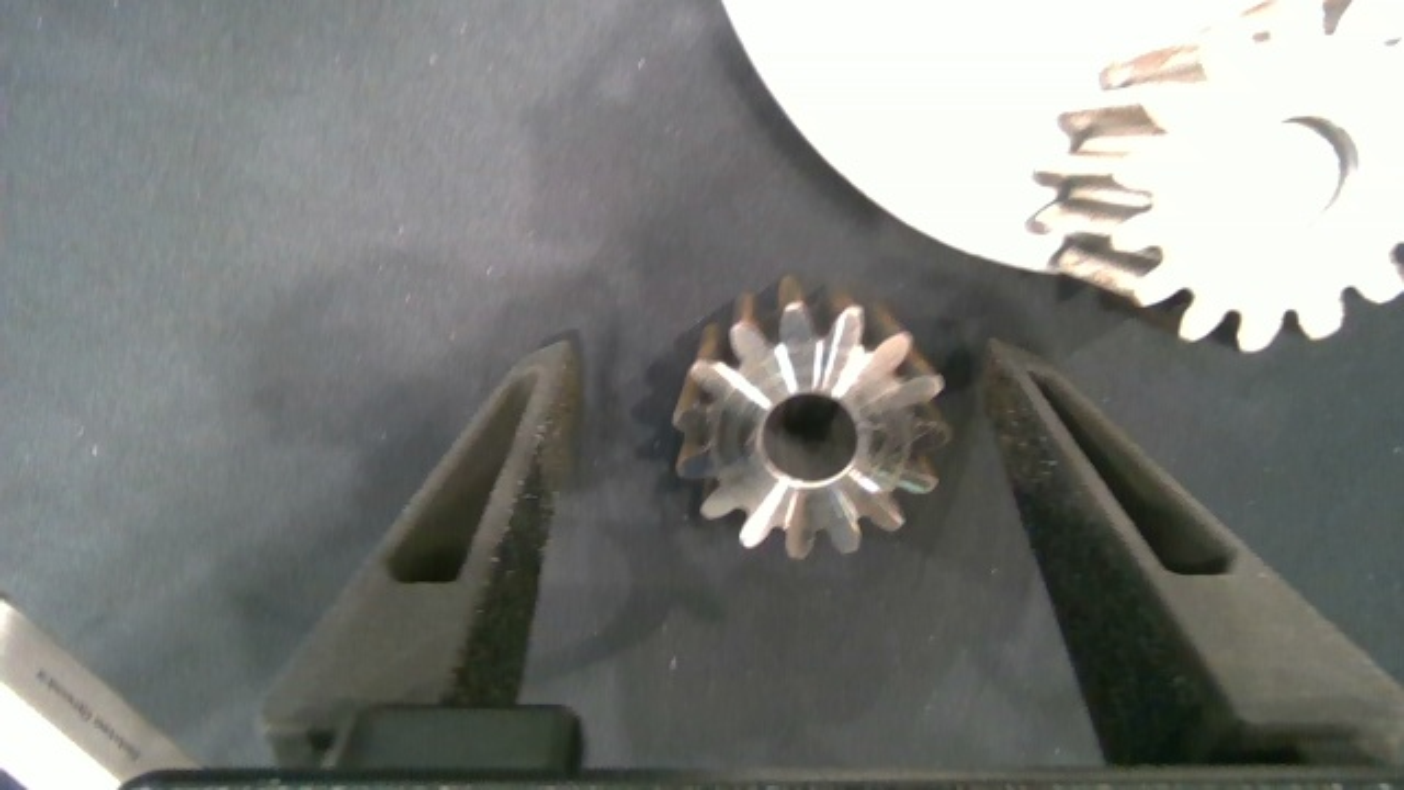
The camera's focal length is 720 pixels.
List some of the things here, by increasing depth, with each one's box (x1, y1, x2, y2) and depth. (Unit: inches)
large metal gear: [1031, 0, 1404, 351]; 3.4 in
white round plate: [726, 0, 1226, 270]; 4.3 in
small metal gear: [673, 279, 946, 560]; 4.7 in

